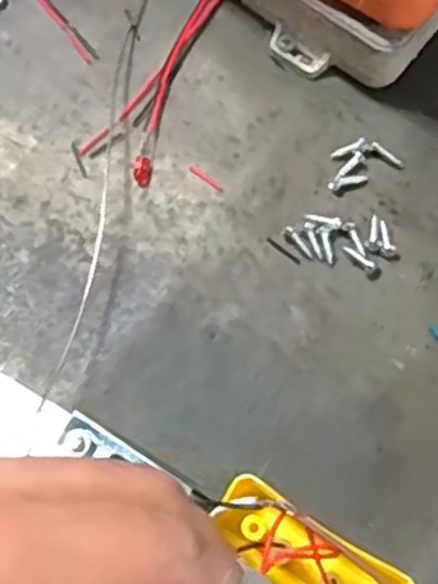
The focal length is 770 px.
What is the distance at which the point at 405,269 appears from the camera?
0.272 metres

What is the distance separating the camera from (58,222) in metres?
0.278

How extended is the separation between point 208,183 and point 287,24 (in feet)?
0.228

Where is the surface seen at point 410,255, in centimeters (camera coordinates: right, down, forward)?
(6.9, -1.3, 27.4)

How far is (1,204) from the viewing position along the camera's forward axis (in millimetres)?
281

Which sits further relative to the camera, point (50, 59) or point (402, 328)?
point (50, 59)

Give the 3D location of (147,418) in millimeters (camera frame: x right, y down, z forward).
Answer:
(-23, 41, 256)

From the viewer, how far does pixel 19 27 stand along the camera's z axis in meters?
0.304

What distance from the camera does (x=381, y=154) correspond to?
28.2 cm

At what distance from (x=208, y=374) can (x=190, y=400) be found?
10mm

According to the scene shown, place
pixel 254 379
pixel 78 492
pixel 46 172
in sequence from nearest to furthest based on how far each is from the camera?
pixel 78 492, pixel 254 379, pixel 46 172

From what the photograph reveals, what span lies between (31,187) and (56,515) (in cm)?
15.6

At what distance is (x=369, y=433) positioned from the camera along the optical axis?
0.831 feet

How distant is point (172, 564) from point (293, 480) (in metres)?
0.097

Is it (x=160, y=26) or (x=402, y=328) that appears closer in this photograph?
(x=402, y=328)

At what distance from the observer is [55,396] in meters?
0.256

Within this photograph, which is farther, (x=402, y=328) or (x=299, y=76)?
(x=299, y=76)

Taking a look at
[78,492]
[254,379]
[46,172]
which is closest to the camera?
[78,492]

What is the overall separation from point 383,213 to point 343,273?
2.9 cm

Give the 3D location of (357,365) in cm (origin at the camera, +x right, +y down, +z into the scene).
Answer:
(4.7, 2.5, 26.0)

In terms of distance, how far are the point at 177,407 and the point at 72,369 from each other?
0.038 meters

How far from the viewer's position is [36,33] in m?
0.303

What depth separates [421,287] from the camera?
27.0 cm
